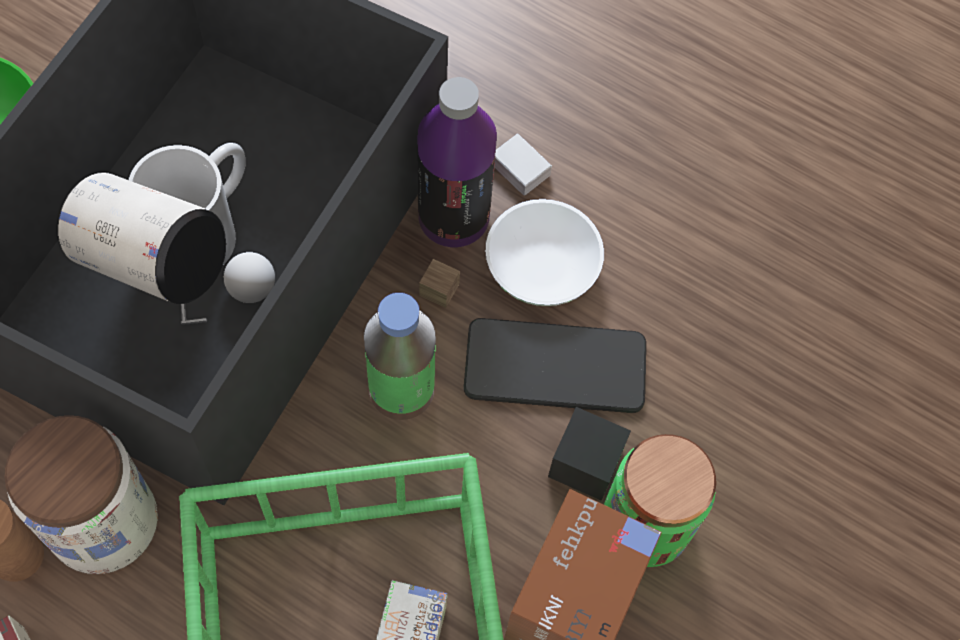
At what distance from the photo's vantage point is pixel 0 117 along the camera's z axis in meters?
1.209

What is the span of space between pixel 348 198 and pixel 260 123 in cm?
24.8

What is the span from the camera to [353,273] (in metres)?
1.117

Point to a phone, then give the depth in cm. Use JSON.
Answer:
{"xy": [555, 365], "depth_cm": 112.3}

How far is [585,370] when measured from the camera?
3.682 ft

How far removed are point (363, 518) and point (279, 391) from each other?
0.122 metres

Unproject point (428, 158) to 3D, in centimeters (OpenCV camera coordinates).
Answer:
(-4.1, -12.8, 106.0)

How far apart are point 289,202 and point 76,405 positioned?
27.5 cm

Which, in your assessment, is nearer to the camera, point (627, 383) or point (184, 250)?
point (184, 250)

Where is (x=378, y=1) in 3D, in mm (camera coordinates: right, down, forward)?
(-98, -307, 1285)

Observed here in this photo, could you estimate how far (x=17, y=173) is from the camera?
1051 mm

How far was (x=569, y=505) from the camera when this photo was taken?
0.913m

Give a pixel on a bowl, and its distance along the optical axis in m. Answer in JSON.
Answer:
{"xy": [544, 252], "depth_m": 1.173}

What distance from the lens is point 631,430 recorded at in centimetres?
111.0

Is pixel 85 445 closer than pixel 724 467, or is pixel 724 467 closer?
pixel 85 445

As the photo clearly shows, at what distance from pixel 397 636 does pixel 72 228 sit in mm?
390

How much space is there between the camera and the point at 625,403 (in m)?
1.111

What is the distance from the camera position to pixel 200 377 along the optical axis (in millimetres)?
1112
